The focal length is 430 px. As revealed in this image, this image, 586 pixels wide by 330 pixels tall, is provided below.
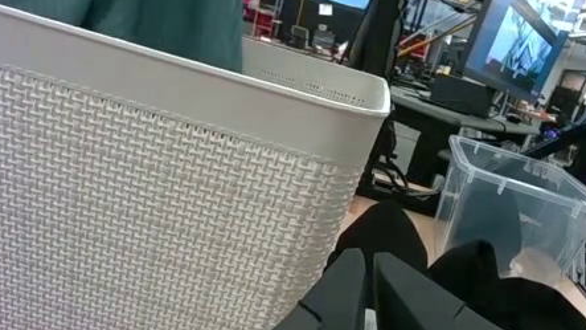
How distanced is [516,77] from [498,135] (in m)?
0.247

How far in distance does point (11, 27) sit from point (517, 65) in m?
1.323

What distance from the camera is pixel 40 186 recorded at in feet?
0.683

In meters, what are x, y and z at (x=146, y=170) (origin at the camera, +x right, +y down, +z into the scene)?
(-0.064, 0.003, 0.194)

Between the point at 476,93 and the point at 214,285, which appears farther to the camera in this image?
the point at 476,93

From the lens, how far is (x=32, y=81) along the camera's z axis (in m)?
0.190

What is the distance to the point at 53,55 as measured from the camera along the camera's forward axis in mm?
183

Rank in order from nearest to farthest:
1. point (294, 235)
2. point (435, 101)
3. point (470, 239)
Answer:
1. point (294, 235)
2. point (470, 239)
3. point (435, 101)

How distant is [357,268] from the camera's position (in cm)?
9.2

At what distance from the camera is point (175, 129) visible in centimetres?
18.4

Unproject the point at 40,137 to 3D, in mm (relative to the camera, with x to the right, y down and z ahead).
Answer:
(-111, -12, 199)

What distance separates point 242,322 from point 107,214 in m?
0.083

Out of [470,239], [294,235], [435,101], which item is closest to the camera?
[294,235]

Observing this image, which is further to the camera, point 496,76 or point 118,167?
point 496,76

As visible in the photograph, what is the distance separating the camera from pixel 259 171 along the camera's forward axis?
0.183m

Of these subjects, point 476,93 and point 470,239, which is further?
point 476,93

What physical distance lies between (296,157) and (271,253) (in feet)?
0.161

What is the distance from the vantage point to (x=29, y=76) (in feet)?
0.620

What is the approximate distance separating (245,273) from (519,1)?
3.788 ft

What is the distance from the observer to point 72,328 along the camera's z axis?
237 mm

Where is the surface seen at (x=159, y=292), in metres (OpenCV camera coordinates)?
(-0.067, 0.064, 0.217)

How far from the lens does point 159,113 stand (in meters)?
0.183

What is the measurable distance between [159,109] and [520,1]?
1.168m
